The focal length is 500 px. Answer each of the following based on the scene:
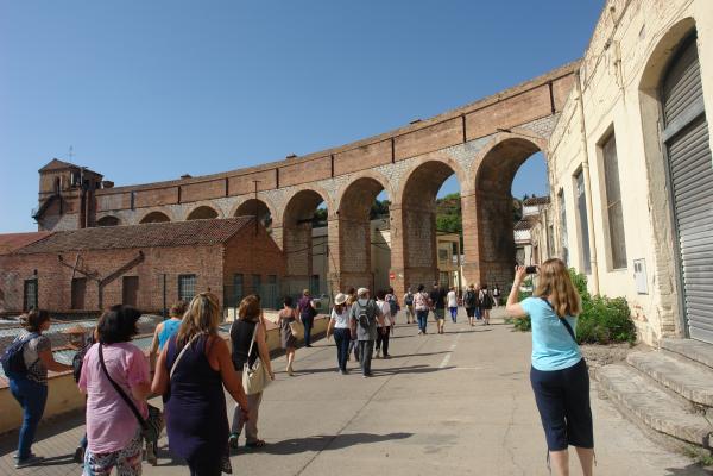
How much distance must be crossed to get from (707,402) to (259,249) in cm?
2540

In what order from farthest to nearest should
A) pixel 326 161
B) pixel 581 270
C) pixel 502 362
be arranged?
1. pixel 326 161
2. pixel 581 270
3. pixel 502 362

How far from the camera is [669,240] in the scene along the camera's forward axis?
249 inches

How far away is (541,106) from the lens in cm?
2511

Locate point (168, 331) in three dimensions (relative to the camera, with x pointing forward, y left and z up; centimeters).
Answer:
(528, 198, -98)

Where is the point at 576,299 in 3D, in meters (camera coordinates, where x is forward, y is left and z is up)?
(3.24, -1.42, -0.39)

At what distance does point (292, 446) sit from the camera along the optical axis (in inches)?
193

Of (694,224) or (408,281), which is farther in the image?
(408,281)

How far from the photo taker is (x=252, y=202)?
42469 millimetres

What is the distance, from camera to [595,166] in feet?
30.9

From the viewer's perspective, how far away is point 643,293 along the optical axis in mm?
6934

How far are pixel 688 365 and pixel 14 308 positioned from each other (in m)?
33.2

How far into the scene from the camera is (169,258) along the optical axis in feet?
85.3

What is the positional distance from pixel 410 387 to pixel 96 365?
5.14 m

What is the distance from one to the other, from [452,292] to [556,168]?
6.36 metres

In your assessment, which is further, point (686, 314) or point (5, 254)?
point (5, 254)

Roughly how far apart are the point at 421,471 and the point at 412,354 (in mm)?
7253

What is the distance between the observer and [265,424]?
5812 millimetres

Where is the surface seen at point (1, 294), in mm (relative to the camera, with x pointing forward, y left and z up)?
(29422, 20793, -3309)

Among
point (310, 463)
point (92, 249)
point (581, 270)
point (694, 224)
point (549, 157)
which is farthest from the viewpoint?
point (92, 249)

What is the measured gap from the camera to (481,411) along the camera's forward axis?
5695mm

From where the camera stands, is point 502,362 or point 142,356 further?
point 502,362

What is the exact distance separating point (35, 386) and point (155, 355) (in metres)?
1.11
